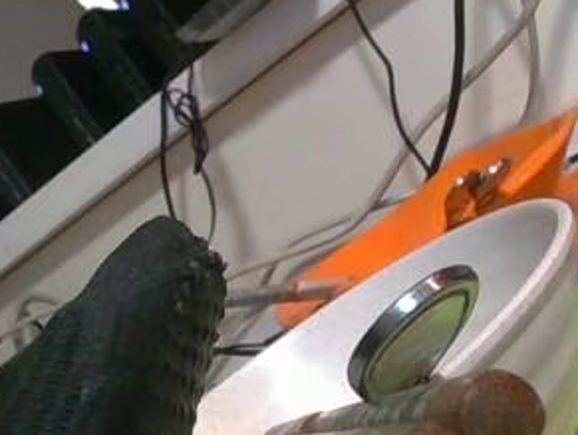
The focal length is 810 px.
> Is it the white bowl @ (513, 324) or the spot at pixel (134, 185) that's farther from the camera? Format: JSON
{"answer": "spot at pixel (134, 185)"}
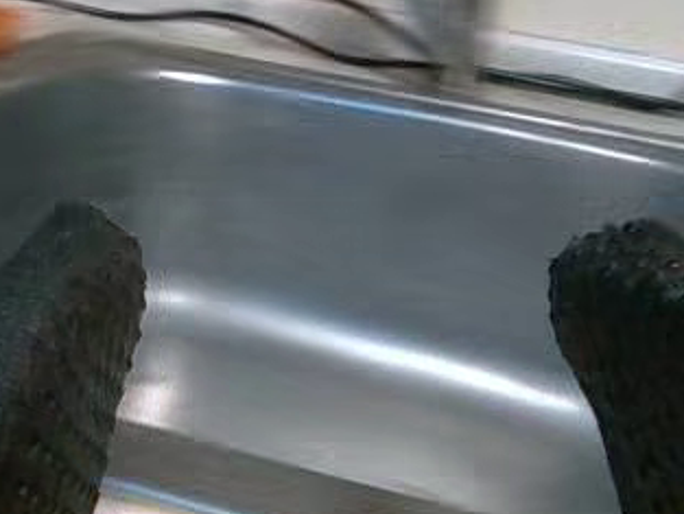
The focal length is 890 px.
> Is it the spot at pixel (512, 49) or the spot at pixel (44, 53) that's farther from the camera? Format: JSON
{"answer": "spot at pixel (512, 49)"}
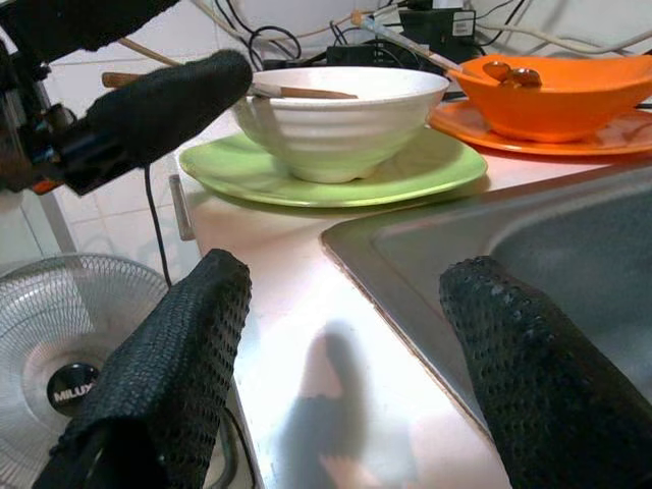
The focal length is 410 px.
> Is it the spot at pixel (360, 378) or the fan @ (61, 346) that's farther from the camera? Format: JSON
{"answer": "fan @ (61, 346)"}
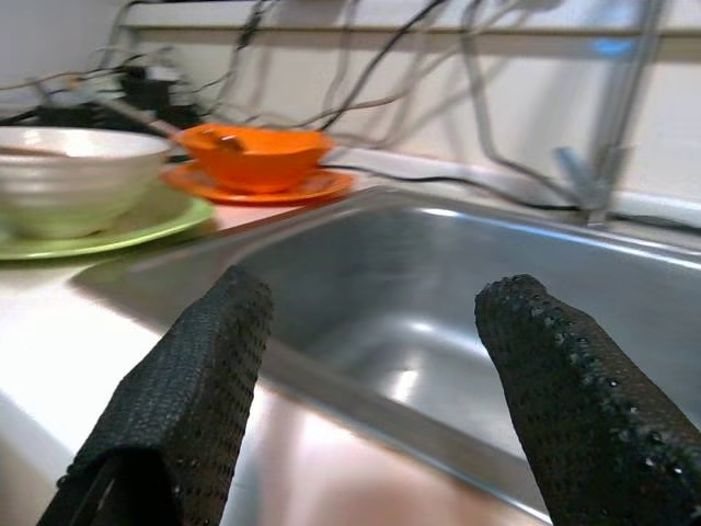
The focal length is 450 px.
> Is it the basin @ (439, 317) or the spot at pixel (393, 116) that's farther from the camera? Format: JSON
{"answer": "spot at pixel (393, 116)"}
